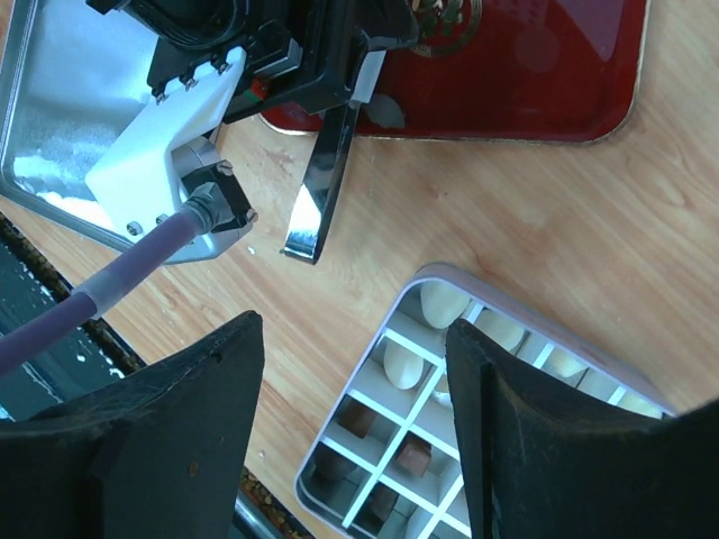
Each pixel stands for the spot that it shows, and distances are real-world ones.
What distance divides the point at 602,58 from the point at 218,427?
0.993ft

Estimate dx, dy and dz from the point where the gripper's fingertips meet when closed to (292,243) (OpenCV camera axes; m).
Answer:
(-0.040, -0.034, 0.153)

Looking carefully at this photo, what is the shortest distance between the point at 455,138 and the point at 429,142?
0.023 meters

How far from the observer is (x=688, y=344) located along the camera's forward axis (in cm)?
30.2

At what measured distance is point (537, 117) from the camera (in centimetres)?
30.2

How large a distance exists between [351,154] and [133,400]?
274mm

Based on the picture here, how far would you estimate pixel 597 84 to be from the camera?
11.44 inches

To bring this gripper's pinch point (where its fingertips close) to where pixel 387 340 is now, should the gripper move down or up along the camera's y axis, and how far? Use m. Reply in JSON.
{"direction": "down", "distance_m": 0.033}

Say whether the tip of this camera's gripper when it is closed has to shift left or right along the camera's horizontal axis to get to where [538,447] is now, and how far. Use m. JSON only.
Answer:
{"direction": "right", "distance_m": 0.026}

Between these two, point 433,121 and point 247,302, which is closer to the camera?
point 433,121

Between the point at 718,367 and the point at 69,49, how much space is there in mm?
514

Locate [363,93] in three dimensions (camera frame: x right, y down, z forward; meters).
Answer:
(0.002, -0.101, 0.277)

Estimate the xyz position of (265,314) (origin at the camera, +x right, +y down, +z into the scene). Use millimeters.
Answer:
(-71, 35, 369)

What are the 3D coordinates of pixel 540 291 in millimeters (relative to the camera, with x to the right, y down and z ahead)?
(122, 15, 319)

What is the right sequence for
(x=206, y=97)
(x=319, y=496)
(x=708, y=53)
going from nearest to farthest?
(x=206, y=97)
(x=708, y=53)
(x=319, y=496)

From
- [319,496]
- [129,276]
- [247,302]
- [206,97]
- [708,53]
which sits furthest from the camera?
[247,302]

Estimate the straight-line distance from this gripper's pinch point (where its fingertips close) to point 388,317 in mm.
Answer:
139

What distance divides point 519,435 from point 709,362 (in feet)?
1.004

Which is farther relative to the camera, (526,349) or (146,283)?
(146,283)

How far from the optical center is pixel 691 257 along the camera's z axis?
0.294 meters

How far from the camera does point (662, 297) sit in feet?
0.990

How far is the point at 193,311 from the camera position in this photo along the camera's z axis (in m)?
0.383

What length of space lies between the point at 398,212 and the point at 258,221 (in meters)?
0.104

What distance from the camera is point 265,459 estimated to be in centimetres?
38.8

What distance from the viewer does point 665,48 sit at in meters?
0.281

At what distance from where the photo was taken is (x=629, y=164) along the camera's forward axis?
11.61 inches

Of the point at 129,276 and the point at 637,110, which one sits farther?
the point at 637,110
